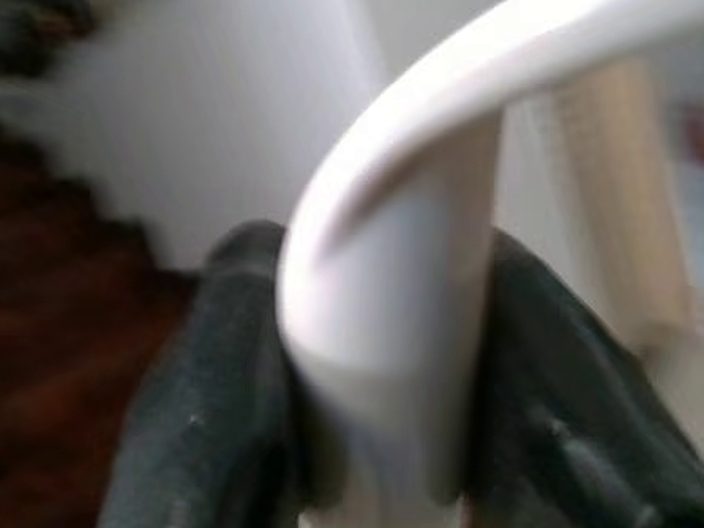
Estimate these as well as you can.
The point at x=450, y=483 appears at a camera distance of seven centimetres.
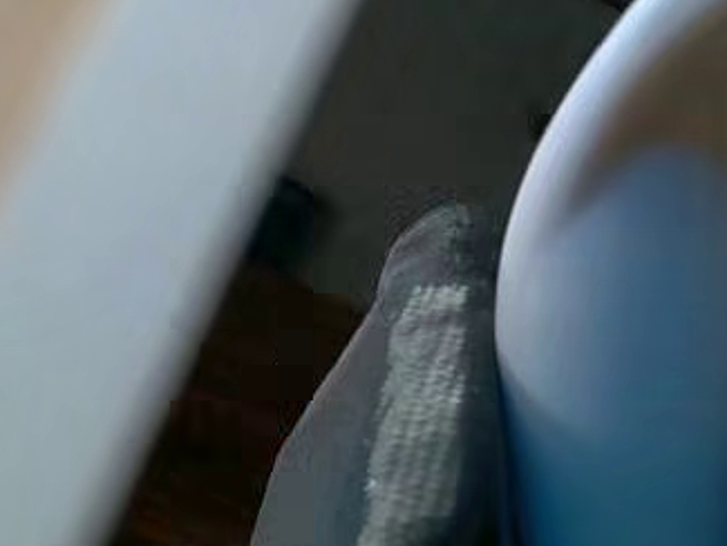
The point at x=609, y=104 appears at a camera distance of six centimetres.
